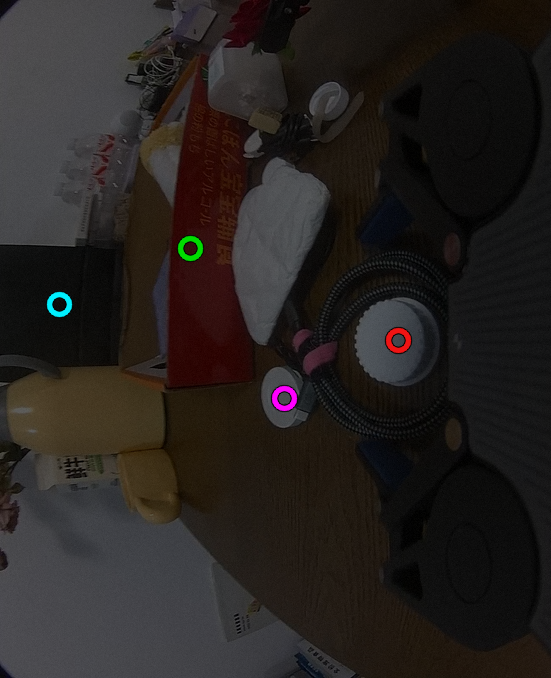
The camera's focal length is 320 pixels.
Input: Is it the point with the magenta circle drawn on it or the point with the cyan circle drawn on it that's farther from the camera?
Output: point with the cyan circle drawn on it
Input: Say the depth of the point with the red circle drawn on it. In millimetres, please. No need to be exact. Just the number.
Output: 128
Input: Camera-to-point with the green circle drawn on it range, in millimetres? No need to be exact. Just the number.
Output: 209
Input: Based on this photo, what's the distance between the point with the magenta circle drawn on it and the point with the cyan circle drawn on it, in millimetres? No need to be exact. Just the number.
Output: 495
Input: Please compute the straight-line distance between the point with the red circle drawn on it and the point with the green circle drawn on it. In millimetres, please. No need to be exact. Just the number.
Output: 154
